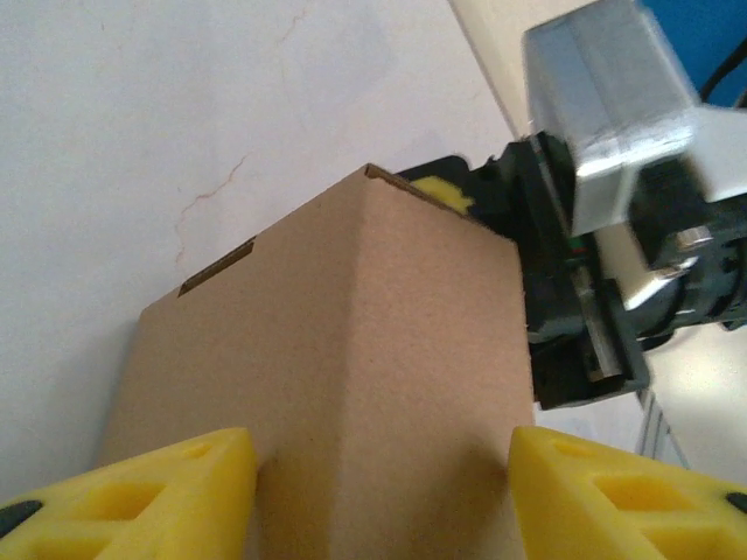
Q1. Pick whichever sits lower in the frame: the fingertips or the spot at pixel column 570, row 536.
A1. In the frame, the spot at pixel column 570, row 536 appears lower than the fingertips.

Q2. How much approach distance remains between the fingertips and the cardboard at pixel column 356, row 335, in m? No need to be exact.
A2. The cardboard at pixel column 356, row 335 lies ahead of the gripper tips, along the gripper axis, by 0.01 m.

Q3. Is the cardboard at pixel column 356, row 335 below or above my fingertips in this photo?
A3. The cardboard at pixel column 356, row 335 appears above the fingertips in the photo.

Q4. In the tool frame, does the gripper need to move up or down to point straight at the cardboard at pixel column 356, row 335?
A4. To aim directly at the cardboard at pixel column 356, row 335, the end effector must shift, in its own frame, up.

